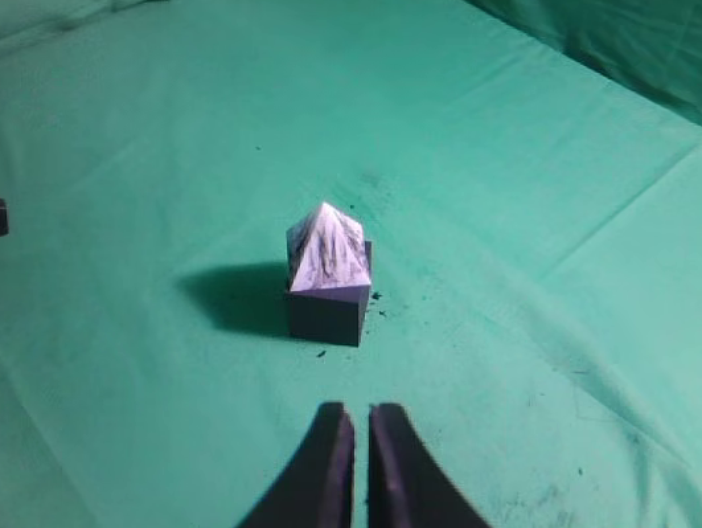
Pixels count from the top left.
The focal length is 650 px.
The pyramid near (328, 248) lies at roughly 466 millimetres from the camera.
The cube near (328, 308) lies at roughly 475 millimetres from the camera.
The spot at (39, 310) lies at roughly 538 millimetres from the camera.
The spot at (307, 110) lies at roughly 713 millimetres from the camera.
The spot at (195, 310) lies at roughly 537 millimetres from the camera.
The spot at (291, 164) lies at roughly 655 millimetres from the camera.
